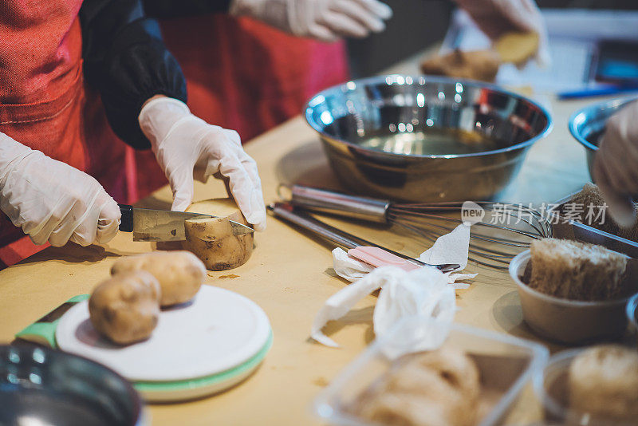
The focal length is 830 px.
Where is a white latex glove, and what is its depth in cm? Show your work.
Pixel: (201, 155)
Edge pixels: (142, 108), (265, 211)
Apparent size = sqrt((265 - 142)^2 + (211 - 108)^2) = 160 px
Physical size: about 16.2 cm
Distance = focal length * physical size / apparent size = 830 * 16.2 / 160 = 84.0 cm
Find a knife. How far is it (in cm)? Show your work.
Pixel: (164, 223)
Edge pixels: (120, 222), (254, 230)
Apparent size = sqrt((254 - 120)^2 + (230 - 222)^2) = 134 px
Physical size: about 12.6 cm
Distance = focal length * physical size / apparent size = 830 * 12.6 / 134 = 78.0 cm
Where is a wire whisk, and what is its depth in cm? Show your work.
Pixel: (440, 218)
Edge pixels: (280, 195), (550, 235)
Apparent size = sqrt((550 - 280)^2 + (235 - 195)^2) = 273 px
Physical size: about 28.1 cm
Distance = focal length * physical size / apparent size = 830 * 28.1 / 273 = 85.4 cm
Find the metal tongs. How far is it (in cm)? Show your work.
Pixel: (340, 234)
Edge pixels: (267, 207), (455, 270)
Apparent size = sqrt((455 - 267)^2 + (270 - 207)^2) = 198 px
Physical size: about 20.2 cm
Distance = focal length * physical size / apparent size = 830 * 20.2 / 198 = 84.7 cm
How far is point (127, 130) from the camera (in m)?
0.900
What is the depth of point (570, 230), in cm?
74.3
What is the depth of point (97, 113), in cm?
95.5
